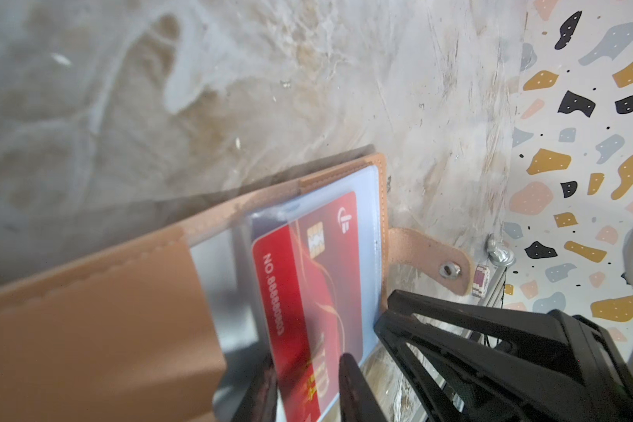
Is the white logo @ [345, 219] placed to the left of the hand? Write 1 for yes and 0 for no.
0
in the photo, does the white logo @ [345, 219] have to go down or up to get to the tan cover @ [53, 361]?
down
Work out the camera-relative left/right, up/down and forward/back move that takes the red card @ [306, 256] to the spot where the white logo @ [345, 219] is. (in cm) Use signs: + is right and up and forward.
[+1.5, +1.2, +1.3]
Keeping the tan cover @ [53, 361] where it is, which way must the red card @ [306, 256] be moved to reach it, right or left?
left
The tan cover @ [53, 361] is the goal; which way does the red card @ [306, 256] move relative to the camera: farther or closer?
closer
